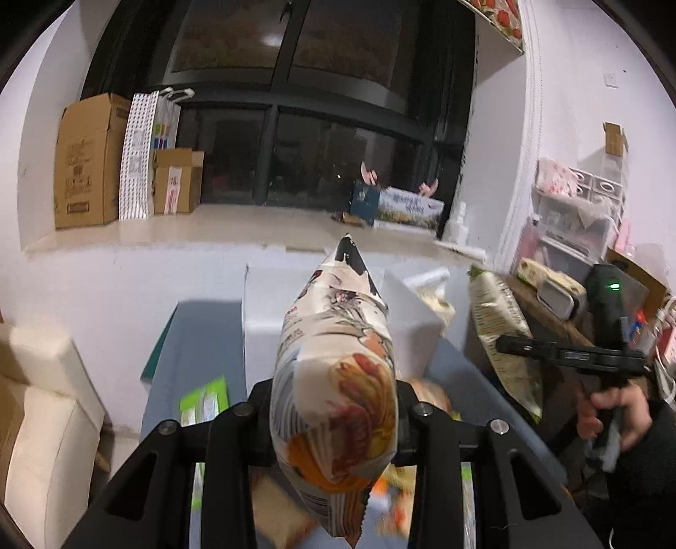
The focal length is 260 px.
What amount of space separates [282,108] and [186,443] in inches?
43.30

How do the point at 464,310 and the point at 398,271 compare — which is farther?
the point at 464,310

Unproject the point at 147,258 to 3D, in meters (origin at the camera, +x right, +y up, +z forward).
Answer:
(-0.394, 0.073, 0.444)

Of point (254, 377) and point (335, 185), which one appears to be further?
point (335, 185)

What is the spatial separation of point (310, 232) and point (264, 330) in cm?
46.1

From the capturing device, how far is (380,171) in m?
1.078

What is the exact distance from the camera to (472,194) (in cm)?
84.1

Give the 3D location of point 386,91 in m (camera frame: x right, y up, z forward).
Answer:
(0.246, 0.928, 0.914)

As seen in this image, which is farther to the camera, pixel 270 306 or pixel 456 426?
pixel 270 306

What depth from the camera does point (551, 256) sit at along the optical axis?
0.703m

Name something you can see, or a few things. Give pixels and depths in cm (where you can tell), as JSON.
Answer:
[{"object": "loose snacks", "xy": [392, 502], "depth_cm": 20.9}, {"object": "white box", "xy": [405, 320]}, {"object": "cream snack bag", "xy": [338, 372], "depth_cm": 6.2}]

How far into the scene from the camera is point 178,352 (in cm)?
36.5

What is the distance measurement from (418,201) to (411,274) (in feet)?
1.326

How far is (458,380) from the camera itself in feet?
1.387

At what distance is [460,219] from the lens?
87.7 cm

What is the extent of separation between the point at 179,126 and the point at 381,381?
1.146 metres

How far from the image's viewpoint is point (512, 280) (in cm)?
71.6

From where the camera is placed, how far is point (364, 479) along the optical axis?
2.49 inches
